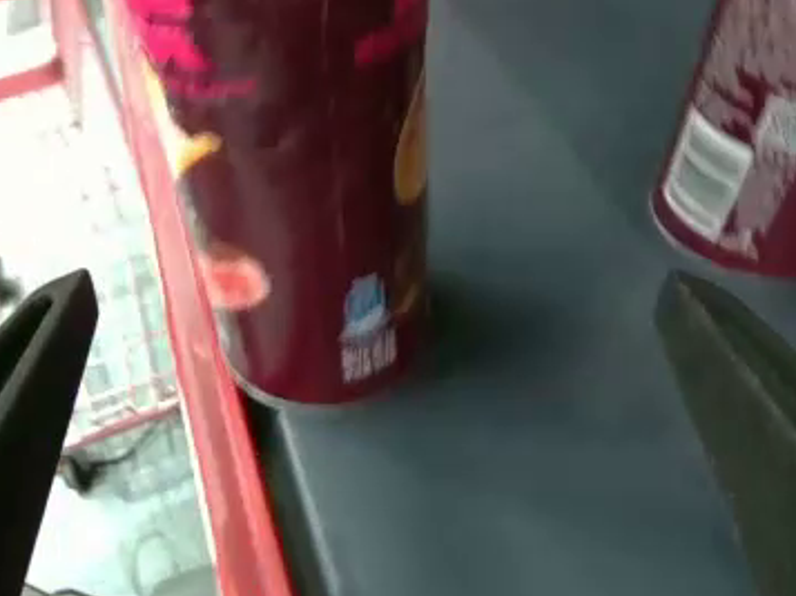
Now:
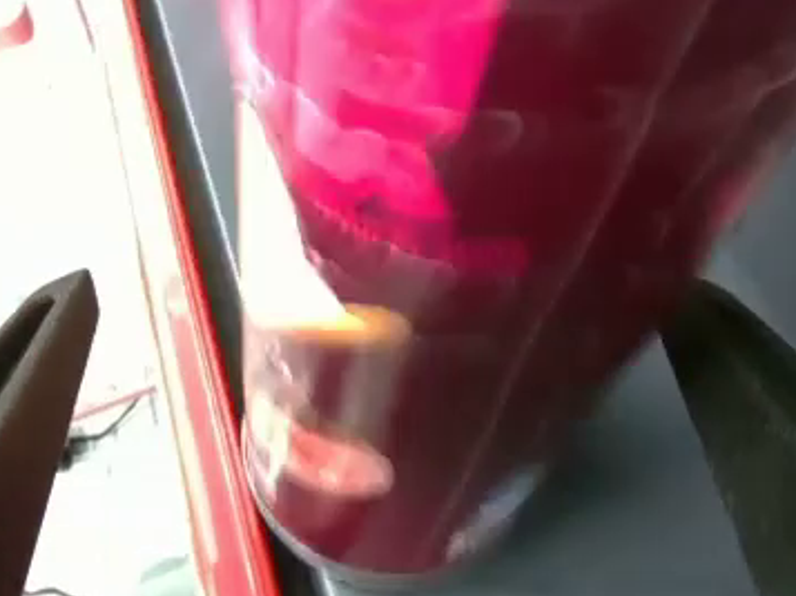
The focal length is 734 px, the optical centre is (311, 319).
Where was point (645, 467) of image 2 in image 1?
[486, 274]
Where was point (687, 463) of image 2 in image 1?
[516, 270]
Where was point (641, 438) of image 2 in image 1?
[484, 258]
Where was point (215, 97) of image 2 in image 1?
hidden
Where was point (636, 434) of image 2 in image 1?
[482, 255]
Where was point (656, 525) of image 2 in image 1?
[489, 307]
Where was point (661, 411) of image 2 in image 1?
[501, 241]
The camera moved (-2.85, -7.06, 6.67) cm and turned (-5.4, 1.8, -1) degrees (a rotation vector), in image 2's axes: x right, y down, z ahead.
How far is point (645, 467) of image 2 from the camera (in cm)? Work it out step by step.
Match in image 1: (486, 274)
Lens distortion: small
Without the rotation = (486, 274) rotated by (5.4, -1.8, 1) degrees = (465, 207)
Shift in y = 207 - 467 = -260 px
Pixels from centre = 207 - 319 = -112 px
Depth = (focal length * move down - pixels from centre * move ahead) / shift = (734 * (-7.06) - (-112) * 6.67) / (-260) = (-5182.04 - (-747.04)) / (-260) = -4435 / (-260) = 17.1 cm
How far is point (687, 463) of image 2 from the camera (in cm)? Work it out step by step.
Match in image 1: (516, 270)
Lens distortion: small
Without the rotation = (516, 270) rotated by (5.4, -1.8, 1) degrees = (495, 204)
Shift in y = 204 - 463 = -259 px
Pixels from centre = 204 - 319 = -115 px
Depth = (focal length * move down - pixels from centre * move ahead) / shift = (734 * (-7.06) - (-115) * 6.67) / (-259) = (-5182.04 - (-767.05)) / (-259) = -4414.99 / (-259) = 17.0 cm
